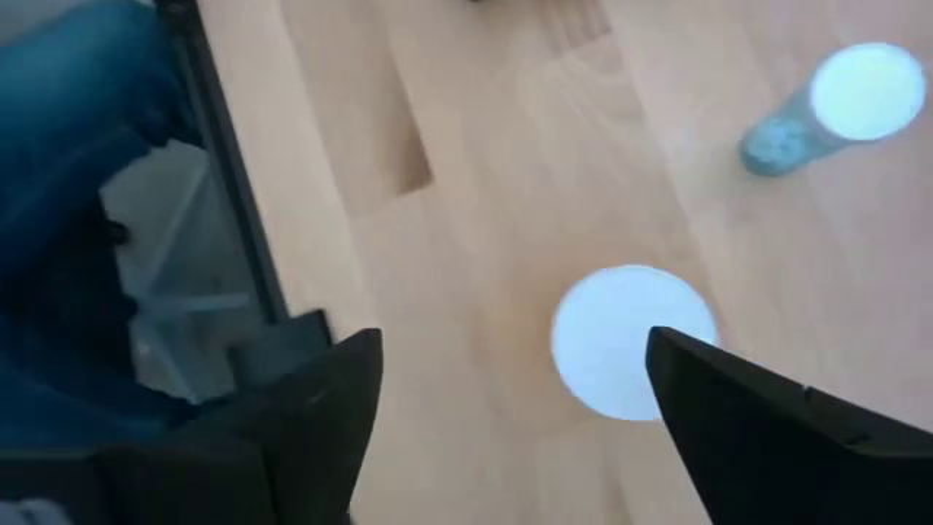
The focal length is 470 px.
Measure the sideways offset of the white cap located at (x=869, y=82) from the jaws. It comes to 3.8 inches right.
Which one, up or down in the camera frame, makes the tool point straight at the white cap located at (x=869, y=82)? Should be up.
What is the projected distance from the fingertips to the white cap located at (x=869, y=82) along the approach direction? Estimated 1.5 inches.
